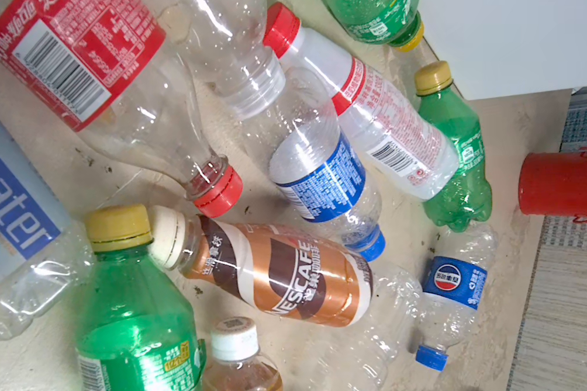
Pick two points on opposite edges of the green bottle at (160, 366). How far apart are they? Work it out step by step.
Physical span ≈ 5.9 cm
Edges: (82, 378), (204, 360)
Span in the image = √((204 − 82)² + (378 − 360)²) = 123 px
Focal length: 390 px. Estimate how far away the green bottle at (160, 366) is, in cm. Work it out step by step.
Depth = focal length × physical span / span in the image = 390 × 5.9 / 123 = 18.7 cm
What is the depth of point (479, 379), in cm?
59.8
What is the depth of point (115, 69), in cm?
15.9
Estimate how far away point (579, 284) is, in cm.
69.3
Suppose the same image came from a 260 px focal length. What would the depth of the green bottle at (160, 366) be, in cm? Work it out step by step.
Depth = focal length × physical span / span in the image = 260 × 5.9 / 123 = 12.5 cm
